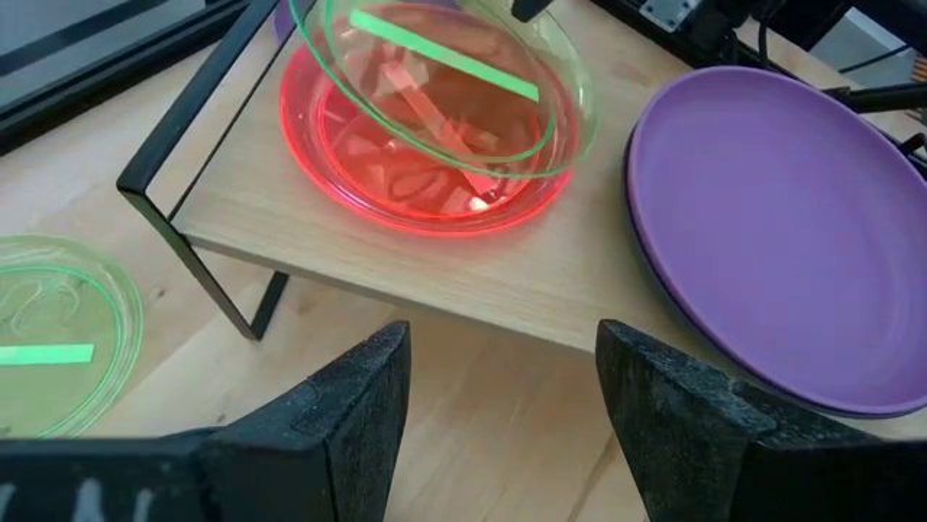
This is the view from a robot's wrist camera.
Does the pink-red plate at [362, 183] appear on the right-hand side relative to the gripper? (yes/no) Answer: No.
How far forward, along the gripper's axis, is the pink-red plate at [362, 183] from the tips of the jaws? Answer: Approx. 13.4 centimetres.
